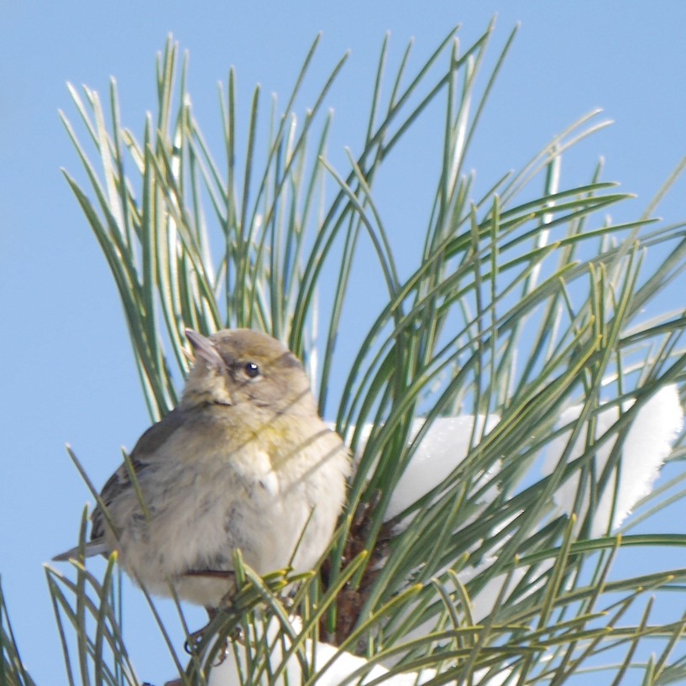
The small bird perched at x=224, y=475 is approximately 7 cm in width.
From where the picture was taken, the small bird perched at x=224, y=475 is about 52 cm away.
